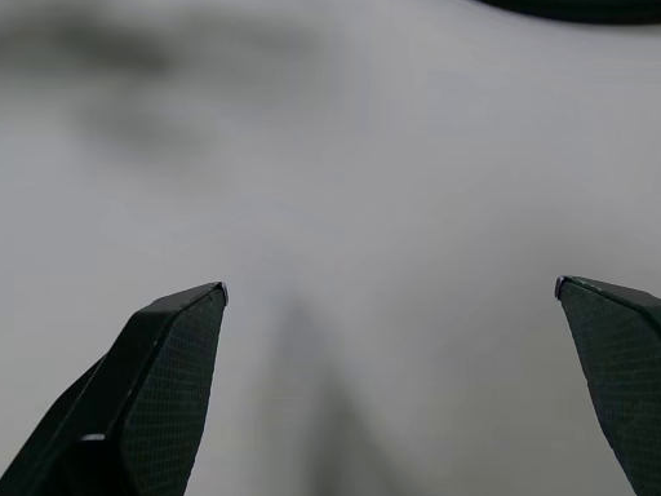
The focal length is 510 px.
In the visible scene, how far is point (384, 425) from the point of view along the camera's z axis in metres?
0.124

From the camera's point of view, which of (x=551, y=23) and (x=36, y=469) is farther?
(x=551, y=23)

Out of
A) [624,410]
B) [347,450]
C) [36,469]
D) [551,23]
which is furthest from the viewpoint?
[551,23]

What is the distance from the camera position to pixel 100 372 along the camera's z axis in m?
0.067

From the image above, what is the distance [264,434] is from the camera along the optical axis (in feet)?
0.405

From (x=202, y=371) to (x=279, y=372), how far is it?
47mm

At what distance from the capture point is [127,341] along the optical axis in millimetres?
72

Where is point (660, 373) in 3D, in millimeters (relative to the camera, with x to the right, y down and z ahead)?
(46, 17, 69)

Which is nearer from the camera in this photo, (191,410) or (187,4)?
(191,410)

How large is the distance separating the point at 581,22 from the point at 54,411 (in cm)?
23.9

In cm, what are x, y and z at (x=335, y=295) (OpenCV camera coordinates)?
(0.1, 1.3, 14.5)

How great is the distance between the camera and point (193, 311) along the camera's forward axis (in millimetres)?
84

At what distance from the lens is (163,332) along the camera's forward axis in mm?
73

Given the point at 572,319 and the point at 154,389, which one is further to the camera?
the point at 572,319

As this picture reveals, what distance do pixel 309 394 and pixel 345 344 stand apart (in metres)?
0.017

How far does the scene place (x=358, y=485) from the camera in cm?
11.7

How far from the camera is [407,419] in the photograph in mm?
124

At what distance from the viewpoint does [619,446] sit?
3.11 inches

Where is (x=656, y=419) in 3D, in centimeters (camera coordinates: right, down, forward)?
(4.6, 2.4, 7.0)

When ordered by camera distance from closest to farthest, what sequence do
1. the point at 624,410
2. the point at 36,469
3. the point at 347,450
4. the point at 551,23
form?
1. the point at 36,469
2. the point at 624,410
3. the point at 347,450
4. the point at 551,23

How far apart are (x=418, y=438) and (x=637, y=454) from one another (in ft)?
0.181

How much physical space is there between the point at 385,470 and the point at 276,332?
4.5 centimetres

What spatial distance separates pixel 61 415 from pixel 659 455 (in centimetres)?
7.9
